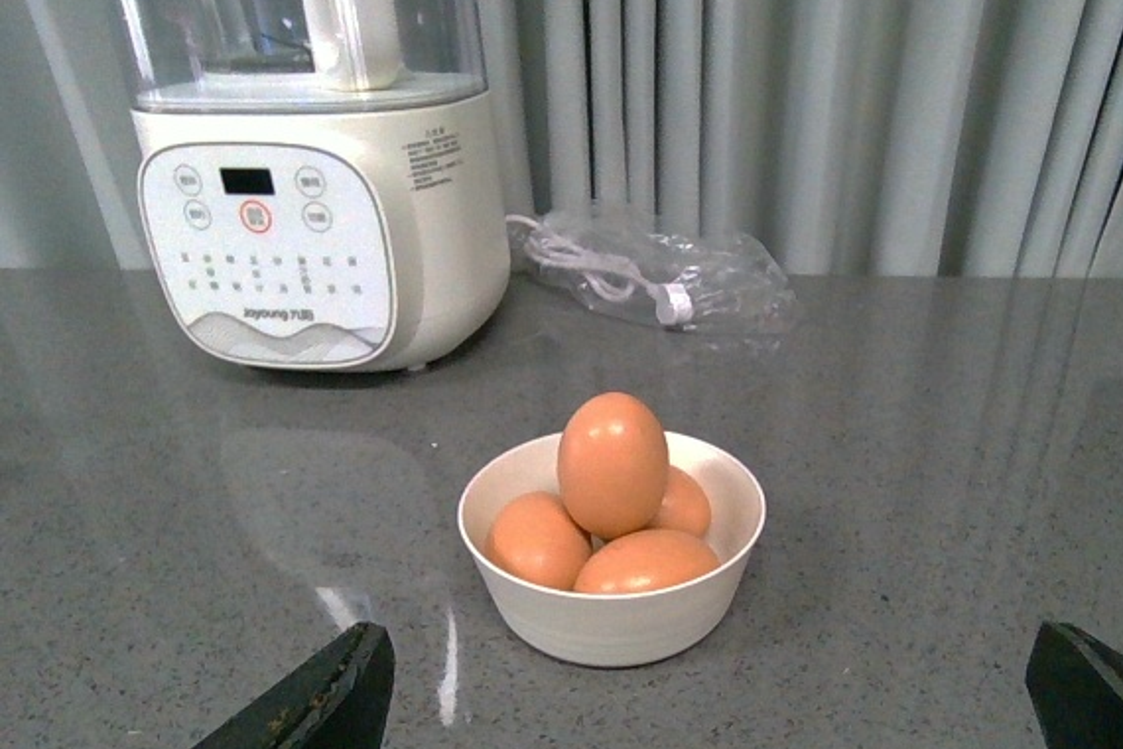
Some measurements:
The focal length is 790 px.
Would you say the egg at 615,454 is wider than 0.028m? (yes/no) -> Yes.
